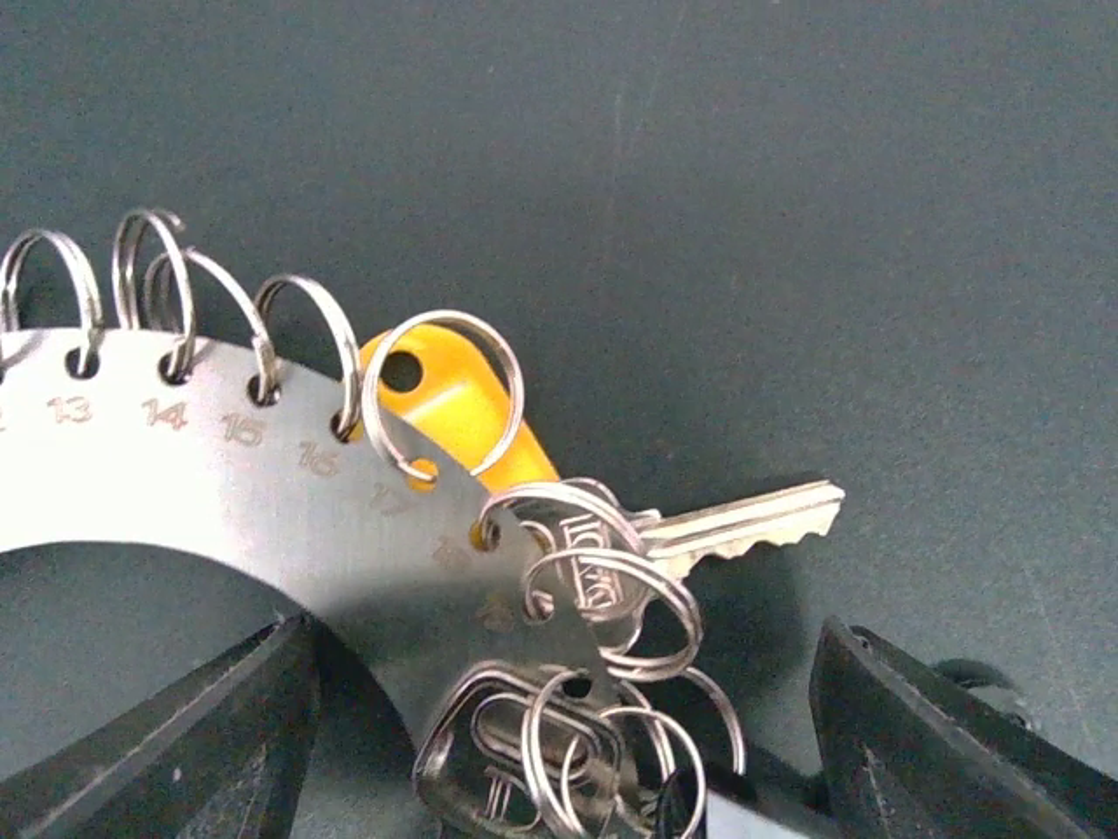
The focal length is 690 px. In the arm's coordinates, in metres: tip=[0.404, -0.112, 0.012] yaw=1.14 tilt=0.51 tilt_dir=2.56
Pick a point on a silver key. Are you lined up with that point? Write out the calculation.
Silver key: at (743, 525)
Spot straight below the gripper: (565, 662)
Gap right in the picture ≈ 0.025 m
Gap up in the picture ≈ 0.019 m
Picture right, in the arm's axes = (cos(yaw), sin(yaw)) = (cos(1.14), sin(1.14)) = (0.418, 0.909)
Picture up, in the arm's axes = (-sin(yaw), cos(yaw)) = (-0.909, 0.418)
Move = gap right × picture right + gap up × picture up = 0.025 × (0.418, 0.909) + 0.019 × (-0.909, 0.418) = (-0.007, 0.031) m
Goal = tip + move = (0.404, -0.112) + (-0.007, 0.031) = (0.397, -0.081) m
Length of the move = √((-0.007)² + 0.031²) = 0.032 m
Lined up (within 0.02 m)? 0.032 ≥ 0.02, so no
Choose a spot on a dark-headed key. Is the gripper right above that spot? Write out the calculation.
Dark-headed key: at (498, 769)
Spot straight below the gripper: (565, 662)
Gap right in the picture ≈ -0.010 m
Gap up in the picture ≈ -0.010 m
Picture right, in the arm's axes = (cos(yaw), sin(yaw)) = (cos(1.14), sin(1.14)) = (0.418, 0.909)
Picture up, in the arm's axes = (-sin(yaw), cos(yaw)) = (-0.909, 0.418)
Move = gap right × picture right + gap up × picture up = -0.010 × (0.418, 0.909) + (-0.010) × (-0.909, 0.418) = (0.005, -0.013) m
Goal = tip + move = (0.404, -0.112) + (0.005, -0.013) = (0.409, -0.125) m
Length of the move = √(0.005² + (-0.013)²) = 0.014 m
Lined up (within 0.02 m)? 0.014 < 0.02, so yes
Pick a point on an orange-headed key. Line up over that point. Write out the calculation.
Orange-headed key: at (469, 420)
Spot straight below the gripper: (565, 662)
Gap right in the picture ≈ -0.015 m
Gap up in the picture ≈ 0.034 m
Picture right, in the arm's axes = (cos(yaw), sin(yaw)) = (cos(1.14), sin(1.14)) = (0.418, 0.909)
Picture up, in the arm's axes = (-sin(yaw), cos(yaw)) = (-0.909, 0.418)
Move = gap right × picture right + gap up × picture up = -0.015 × (0.418, 0.909) + 0.034 × (-0.909, 0.418) = (-0.037, 0.001) m
Goal = tip + move = (0.404, -0.112) + (-0.037, 0.001) = (0.367, -0.111) m
Length of the move = √((-0.037)² + 0.001²) = 0.037 m
Lined up before the move (within 0.02 m)? 0.037 ≥ 0.02, so no
